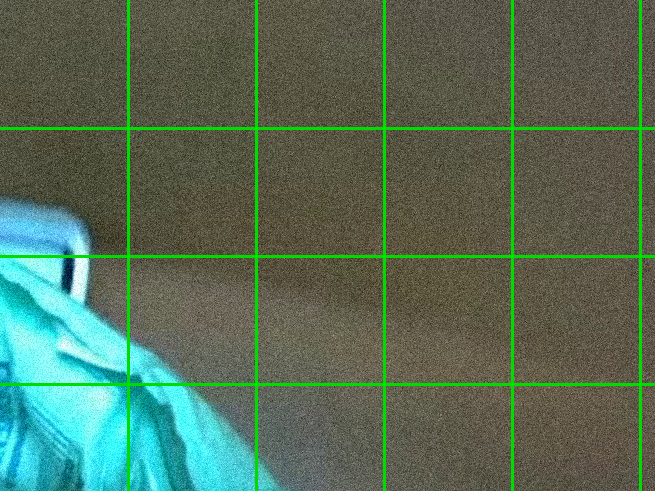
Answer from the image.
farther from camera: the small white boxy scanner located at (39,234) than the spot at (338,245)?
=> no
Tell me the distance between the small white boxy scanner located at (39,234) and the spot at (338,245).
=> In the real scene, the small white boxy scanner located at (39,234) and the spot at (338,245) are separated by 19.7 centimeters, point to point.
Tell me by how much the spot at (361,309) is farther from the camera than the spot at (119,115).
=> The camera's distance to the spot at (361,309) is greater than its distance to the spot at (119,115) by 12.0 centimeters.
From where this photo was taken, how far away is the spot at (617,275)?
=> The distance between the lens and the spot at (617,275) is 51.1 centimeters.
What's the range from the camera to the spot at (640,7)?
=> Measured from the camera, the spot at (640,7) is 35.7 centimeters away.
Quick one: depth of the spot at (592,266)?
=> The spot at (592,266) sits 50.3 centimeters from the camera.
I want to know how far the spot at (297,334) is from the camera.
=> The camera's distance to the spot at (297,334) comes out to 51.0 centimeters.
